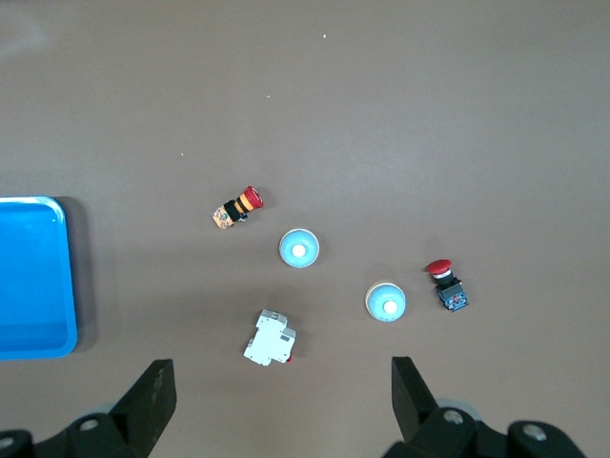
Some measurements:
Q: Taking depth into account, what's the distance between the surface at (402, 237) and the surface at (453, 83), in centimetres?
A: Roughly 25.4 cm.
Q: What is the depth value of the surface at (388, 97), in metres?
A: Roughly 0.581 m.
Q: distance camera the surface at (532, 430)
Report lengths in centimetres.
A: Roughly 9.5 cm.
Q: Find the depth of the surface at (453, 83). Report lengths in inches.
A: Roughly 22.7 in.
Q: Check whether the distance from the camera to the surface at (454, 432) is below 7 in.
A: Yes.
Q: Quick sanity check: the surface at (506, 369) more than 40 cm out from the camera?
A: Yes.
